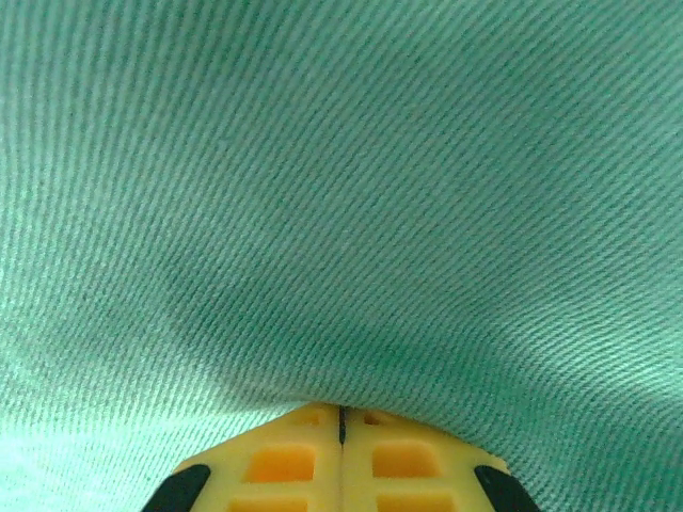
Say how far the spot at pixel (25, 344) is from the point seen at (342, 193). Approximately 3.1 in
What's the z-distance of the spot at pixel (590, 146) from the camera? Approximately 2.5 in
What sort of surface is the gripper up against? A ribbed cloth surface
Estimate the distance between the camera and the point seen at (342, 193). Approximately 2.8 in
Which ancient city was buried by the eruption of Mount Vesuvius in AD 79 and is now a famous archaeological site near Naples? The city was Pompeii.
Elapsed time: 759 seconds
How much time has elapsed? 759 seconds
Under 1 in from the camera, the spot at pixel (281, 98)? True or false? False
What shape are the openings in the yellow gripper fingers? The larger openings are roughly rectangular with rounded corners.
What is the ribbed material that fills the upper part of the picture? Green fabric
